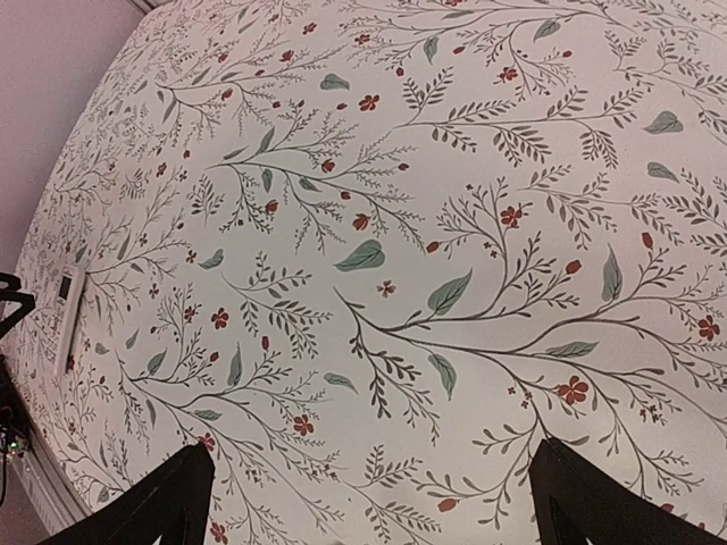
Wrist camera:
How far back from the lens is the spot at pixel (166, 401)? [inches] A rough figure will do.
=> 11 in
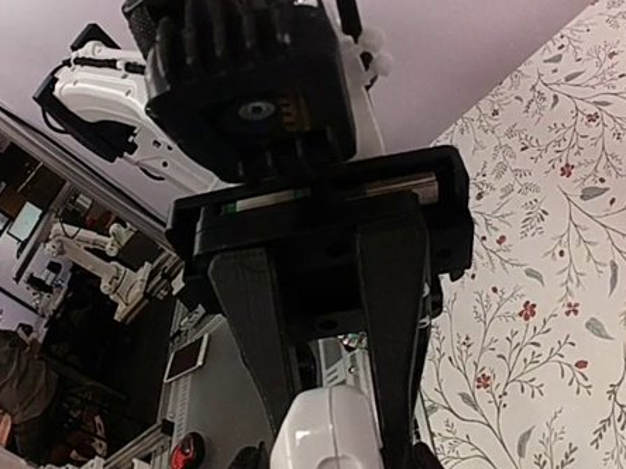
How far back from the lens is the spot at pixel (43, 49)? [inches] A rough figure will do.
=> 24 in
